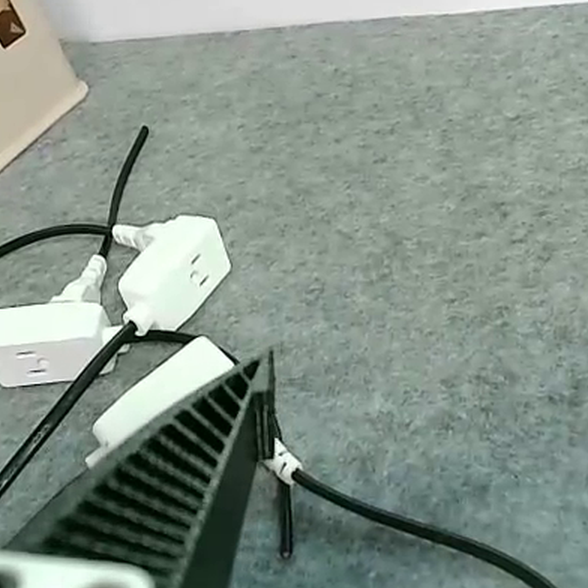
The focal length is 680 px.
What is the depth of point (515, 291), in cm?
25.4
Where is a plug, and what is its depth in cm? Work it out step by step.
Location: (179, 269)
Opposite edges: (133, 320), (216, 223)
Span in the image = √((216 - 133)² + (320 - 223)²) = 128 px
Actual span ≈ 5.4 cm
Depth = focal length · actual span / span in the image = 680 · 5.4 / 128 = 28.7 cm
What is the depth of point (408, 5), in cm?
43.2
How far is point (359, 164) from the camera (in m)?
0.335
